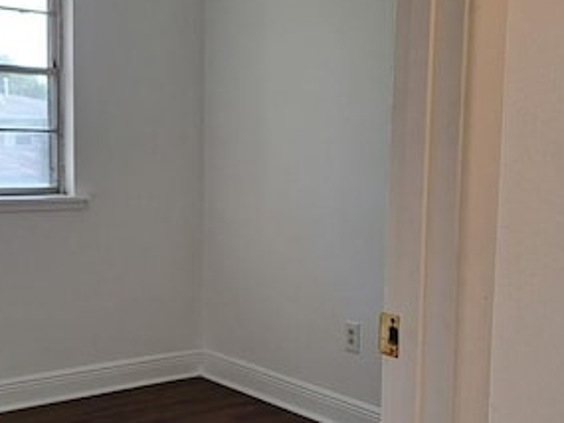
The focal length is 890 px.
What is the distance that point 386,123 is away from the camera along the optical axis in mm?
3352

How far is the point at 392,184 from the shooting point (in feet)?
3.89

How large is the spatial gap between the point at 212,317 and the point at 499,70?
3290mm

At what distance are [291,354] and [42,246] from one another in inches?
46.1

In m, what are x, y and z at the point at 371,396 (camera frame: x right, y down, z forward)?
(0.35, 0.73, 3.49)

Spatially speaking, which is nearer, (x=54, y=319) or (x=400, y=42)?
(x=400, y=42)

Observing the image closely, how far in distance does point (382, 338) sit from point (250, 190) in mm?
2837

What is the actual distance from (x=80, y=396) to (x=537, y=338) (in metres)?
3.02

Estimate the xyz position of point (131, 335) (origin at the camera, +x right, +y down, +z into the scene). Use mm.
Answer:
(-698, 574, 4098)

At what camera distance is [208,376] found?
4289mm

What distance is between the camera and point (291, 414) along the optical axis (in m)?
3.77

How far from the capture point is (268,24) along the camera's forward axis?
3874 millimetres

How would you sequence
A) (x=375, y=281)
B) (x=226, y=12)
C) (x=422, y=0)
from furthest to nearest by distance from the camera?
1. (x=226, y=12)
2. (x=375, y=281)
3. (x=422, y=0)

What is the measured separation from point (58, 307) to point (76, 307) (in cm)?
8

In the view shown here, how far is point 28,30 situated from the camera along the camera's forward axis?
377 cm

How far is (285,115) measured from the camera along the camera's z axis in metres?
3.81

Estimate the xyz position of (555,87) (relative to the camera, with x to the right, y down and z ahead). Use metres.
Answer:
(0.37, -0.17, 1.22)

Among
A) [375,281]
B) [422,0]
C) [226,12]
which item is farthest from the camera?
[226,12]

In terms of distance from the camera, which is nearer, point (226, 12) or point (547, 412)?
point (547, 412)

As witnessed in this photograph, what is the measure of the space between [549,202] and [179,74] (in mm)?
3108

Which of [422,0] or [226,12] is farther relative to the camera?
[226,12]

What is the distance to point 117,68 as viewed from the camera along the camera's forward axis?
394 cm

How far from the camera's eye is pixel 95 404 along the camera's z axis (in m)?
3.83
